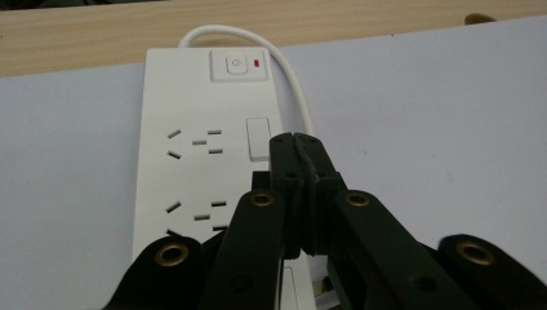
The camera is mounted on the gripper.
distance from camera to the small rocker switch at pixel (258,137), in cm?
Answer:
approximately 17.1 cm
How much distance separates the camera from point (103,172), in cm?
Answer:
approximately 17.5 cm
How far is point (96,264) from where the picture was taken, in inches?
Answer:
approximately 6.0 in
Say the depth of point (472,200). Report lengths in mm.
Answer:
approximately 198 mm
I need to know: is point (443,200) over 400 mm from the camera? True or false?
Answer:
false
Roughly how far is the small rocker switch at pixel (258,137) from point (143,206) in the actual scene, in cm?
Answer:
approximately 7.4 cm
